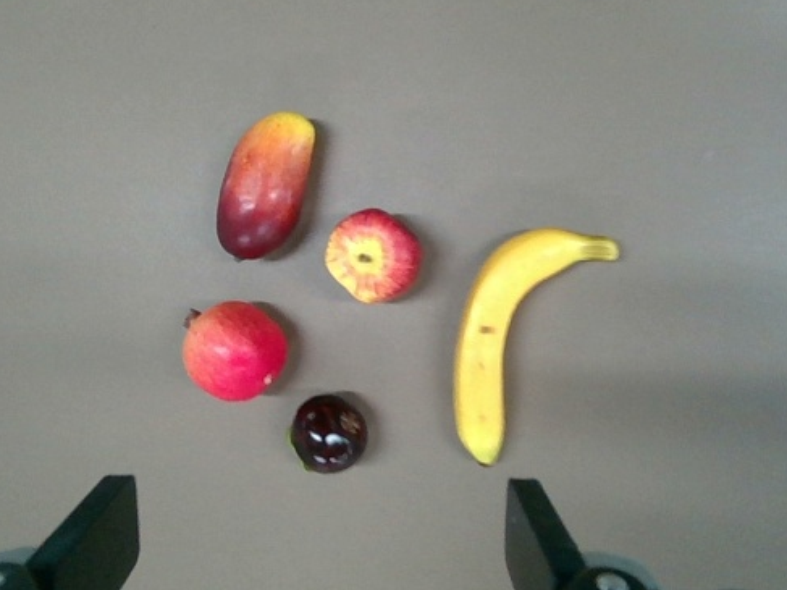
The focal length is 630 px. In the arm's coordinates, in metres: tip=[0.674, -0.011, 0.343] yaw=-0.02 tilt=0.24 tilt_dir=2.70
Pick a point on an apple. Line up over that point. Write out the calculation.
Apple: at (372, 257)
Spot straight below the gripper: (445, 355)
Gap right in the image ~ -0.044 m
Gap up in the image ~ 0.076 m
Image right, in the arm's axes = (cos(yaw), sin(yaw)) = (cos(-0.02), sin(-0.02)) = (1.000, -0.020)
Image up, in the arm's axes = (-sin(yaw), cos(yaw)) = (0.020, 1.000)
Move = gap right * image right + gap up * image up = -0.044 * (1.000, -0.020) + 0.076 * (0.020, 1.000) = (-0.042, 0.077) m
Target = tip + move = (0.674, -0.011) + (-0.042, 0.077) = (0.632, 0.066) m
Length of the move = sqrt((-0.042)**2 + 0.077**2) = 0.088 m
Lined up before moving (within 0.02 m)? 0.088 >= 0.02, so no
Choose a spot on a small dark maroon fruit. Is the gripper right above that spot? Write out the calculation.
Small dark maroon fruit: at (328, 427)
Spot straight below the gripper: (445, 355)
Gap right in the image ~ -0.083 m
Gap up in the image ~ -0.050 m
Image right, in the arm's axes = (cos(yaw), sin(yaw)) = (cos(-0.02), sin(-0.02)) = (1.000, -0.020)
Image up, in the arm's axes = (-sin(yaw), cos(yaw)) = (0.020, 1.000)
Move = gap right * image right + gap up * image up = -0.083 * (1.000, -0.020) + (-0.050) * (0.020, 1.000) = (-0.084, -0.048) m
Target = tip + move = (0.674, -0.011) + (-0.084, -0.048) = (0.590, -0.059) m
Length of the move = sqrt((-0.084)**2 + (-0.048)**2) = 0.097 m
Lined up (within 0.02 m)? 0.097 >= 0.02, so no
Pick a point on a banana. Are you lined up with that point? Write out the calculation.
Banana: at (537, 254)
Spot straight below the gripper: (445, 355)
Gap right in the image ~ 0.070 m
Gap up in the image ~ 0.077 m
Image right, in the arm's axes = (cos(yaw), sin(yaw)) = (cos(-0.02), sin(-0.02)) = (1.000, -0.020)
Image up, in the arm's axes = (-sin(yaw), cos(yaw)) = (0.020, 1.000)
Move = gap right * image right + gap up * image up = 0.070 * (1.000, -0.020) + 0.077 * (0.020, 1.000) = (0.072, 0.076) m
Target = tip + move = (0.674, -0.011) + (0.072, 0.076) = (0.746, 0.065) m
Length of the move = sqrt(0.072**2 + 0.076**2) = 0.105 m
Lined up (within 0.02 m)? 0.105 >= 0.02, so no
